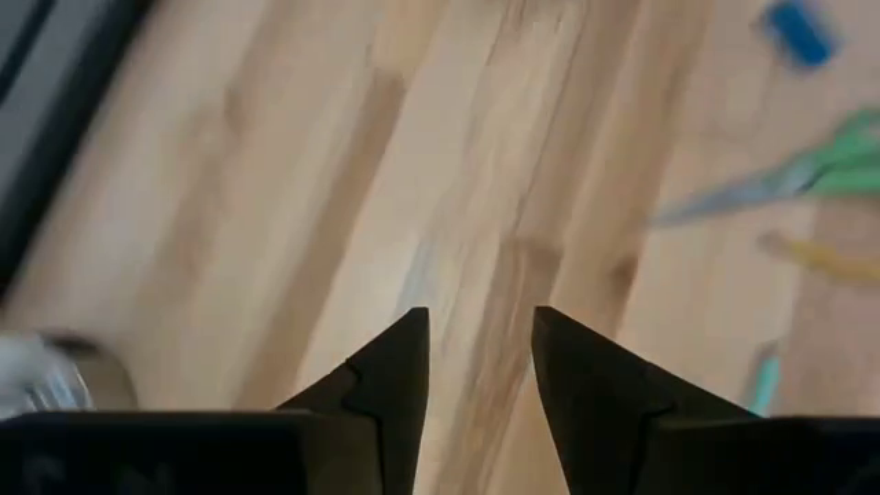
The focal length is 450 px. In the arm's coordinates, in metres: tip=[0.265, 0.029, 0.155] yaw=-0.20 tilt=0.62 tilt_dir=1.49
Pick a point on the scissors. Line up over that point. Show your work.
Scissors: pixel (835, 169)
Spot straight below the gripper: (486, 354)
Gap right in the picture: about 0.203 m
Gap up in the picture: about 0.100 m
Picture right, in the arm's axes = (cos(yaw), sin(yaw)) = (cos(-0.20), sin(-0.20)) = (0.980, -0.199)
Picture up, in the arm's axes = (-sin(yaw), cos(yaw)) = (0.199, 0.980)
Move = gap right * picture right + gap up * picture up = 0.203 * (0.980, -0.199) + 0.100 * (0.199, 0.980) = (0.219, 0.058) m
New position = tip + move = (0.265, 0.029) + (0.219, 0.058) = (0.484, 0.087) m
Distance to move = sqrt(0.219^2 + 0.058^2) = 0.227 m
Lined up already (within 0.02 m)? 0.227 >= 0.02, so no
